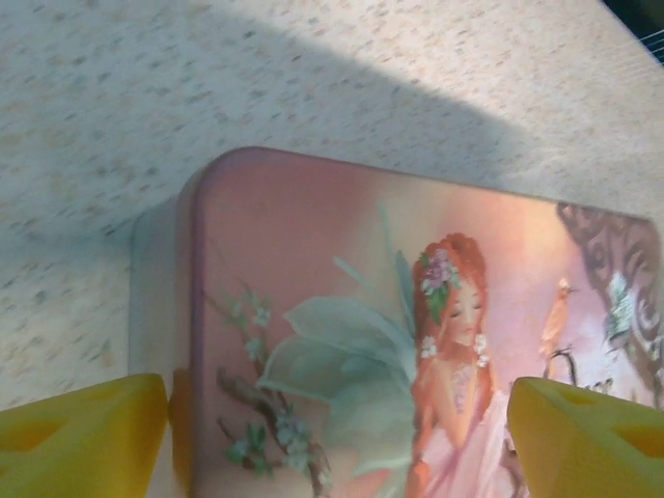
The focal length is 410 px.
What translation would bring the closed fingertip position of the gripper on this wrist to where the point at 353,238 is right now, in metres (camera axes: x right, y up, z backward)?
(0.004, 0.037, -0.006)

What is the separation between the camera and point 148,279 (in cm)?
12.2

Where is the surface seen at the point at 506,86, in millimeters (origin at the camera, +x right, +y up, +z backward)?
(125, 115, -286)

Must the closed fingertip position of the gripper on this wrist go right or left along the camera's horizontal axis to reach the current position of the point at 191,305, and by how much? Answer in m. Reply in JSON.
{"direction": "left", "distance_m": 0.029}

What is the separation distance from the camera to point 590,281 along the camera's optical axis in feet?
0.536

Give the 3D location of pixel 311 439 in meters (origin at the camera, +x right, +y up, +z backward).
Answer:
(-0.004, -0.041, -0.087)

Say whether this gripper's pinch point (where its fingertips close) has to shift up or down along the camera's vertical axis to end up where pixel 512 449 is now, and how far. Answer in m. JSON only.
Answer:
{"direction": "down", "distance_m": 0.030}

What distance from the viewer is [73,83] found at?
0.445 ft

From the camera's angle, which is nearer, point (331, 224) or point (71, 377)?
point (331, 224)

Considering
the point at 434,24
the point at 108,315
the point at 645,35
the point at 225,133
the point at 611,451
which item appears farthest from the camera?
the point at 645,35

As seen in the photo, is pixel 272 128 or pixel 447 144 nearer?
pixel 272 128

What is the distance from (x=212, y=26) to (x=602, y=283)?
0.637 ft

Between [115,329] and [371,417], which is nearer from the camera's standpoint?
[371,417]

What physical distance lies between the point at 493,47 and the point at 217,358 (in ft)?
0.946

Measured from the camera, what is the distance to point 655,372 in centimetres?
19.6

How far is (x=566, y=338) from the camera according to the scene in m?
0.150

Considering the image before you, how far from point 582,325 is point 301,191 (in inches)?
5.16

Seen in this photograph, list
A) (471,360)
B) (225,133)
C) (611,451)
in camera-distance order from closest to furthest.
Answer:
(611,451)
(471,360)
(225,133)

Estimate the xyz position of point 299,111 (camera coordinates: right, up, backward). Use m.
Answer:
(-0.015, 0.063, -0.186)

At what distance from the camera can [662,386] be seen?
200mm

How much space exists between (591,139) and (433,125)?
216 mm

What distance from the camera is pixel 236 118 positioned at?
16.9 cm

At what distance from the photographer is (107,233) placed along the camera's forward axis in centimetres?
14.0

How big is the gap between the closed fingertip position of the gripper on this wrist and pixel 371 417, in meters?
0.011

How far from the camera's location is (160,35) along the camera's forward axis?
15.2 centimetres

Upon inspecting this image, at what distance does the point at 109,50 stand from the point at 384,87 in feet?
0.433

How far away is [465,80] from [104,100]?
21.1cm
